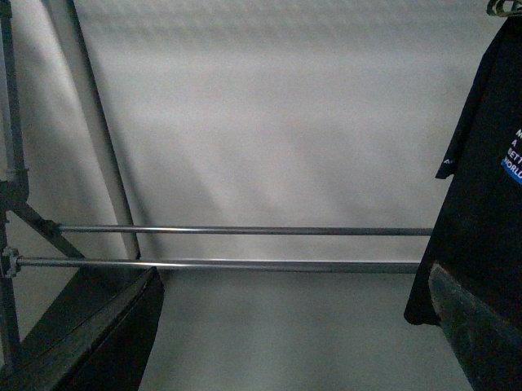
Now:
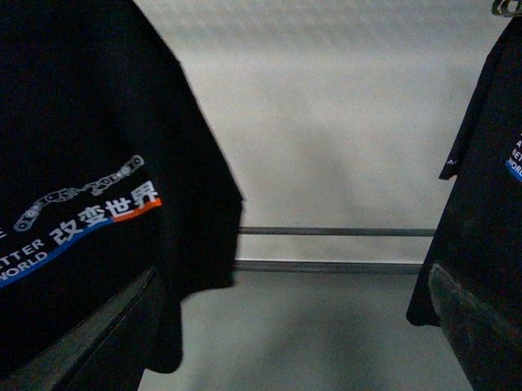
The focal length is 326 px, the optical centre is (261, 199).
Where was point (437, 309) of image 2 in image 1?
on the gripper
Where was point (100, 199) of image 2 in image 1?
moved
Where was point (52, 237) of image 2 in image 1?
moved
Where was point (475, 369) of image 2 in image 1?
on the gripper
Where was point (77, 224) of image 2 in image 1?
moved
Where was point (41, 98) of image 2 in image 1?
moved
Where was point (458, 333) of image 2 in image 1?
on the gripper
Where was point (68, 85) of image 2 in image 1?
moved
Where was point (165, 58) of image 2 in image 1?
moved
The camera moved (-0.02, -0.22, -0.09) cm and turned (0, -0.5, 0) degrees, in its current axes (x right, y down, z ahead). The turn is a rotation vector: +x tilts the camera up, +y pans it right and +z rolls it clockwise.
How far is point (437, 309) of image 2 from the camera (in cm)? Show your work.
Same point in image 1: it moves with the camera, so can't triangulate
Depth ~ 9.7 cm
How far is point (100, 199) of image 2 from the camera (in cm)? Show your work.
Same point in image 1: it moved, so can't triangulate
Depth ~ 37.7 cm
